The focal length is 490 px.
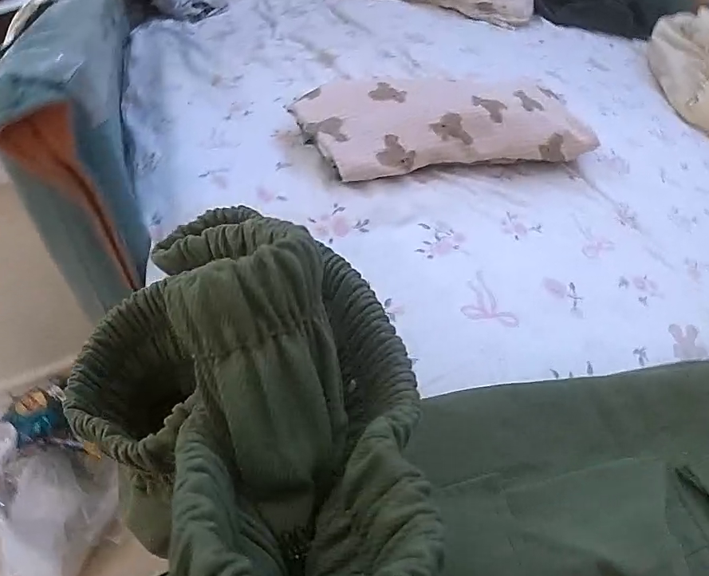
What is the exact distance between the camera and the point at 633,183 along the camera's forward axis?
556 mm

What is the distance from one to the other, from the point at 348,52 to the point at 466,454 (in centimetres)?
77.2

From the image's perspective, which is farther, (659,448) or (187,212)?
(187,212)

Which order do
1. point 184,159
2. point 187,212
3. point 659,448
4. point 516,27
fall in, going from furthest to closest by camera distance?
point 516,27 > point 184,159 > point 187,212 > point 659,448

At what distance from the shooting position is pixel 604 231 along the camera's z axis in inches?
19.28

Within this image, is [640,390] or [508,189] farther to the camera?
[508,189]

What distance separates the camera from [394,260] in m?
0.439

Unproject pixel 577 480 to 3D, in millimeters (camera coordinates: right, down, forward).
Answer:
(141, 112, 264)

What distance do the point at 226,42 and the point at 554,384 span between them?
89.0 centimetres

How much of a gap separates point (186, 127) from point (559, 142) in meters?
0.447

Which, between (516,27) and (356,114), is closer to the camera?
(356,114)

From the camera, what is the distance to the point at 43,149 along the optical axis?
0.919 ft

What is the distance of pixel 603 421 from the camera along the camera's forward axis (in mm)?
287

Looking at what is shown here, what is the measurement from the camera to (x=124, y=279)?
38.7 centimetres

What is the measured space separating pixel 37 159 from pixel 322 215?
10.37 inches

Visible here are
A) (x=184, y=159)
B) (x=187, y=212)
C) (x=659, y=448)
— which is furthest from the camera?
(x=184, y=159)

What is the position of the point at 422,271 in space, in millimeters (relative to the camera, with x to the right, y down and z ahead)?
(60, -15, 431)

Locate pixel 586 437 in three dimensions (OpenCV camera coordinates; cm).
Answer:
(15.3, 9.0, 28.3)

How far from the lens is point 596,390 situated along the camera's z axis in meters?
0.302

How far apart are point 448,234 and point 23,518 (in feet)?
2.418

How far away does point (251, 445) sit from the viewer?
77mm

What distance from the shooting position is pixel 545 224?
19.27 inches

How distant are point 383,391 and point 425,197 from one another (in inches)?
16.57
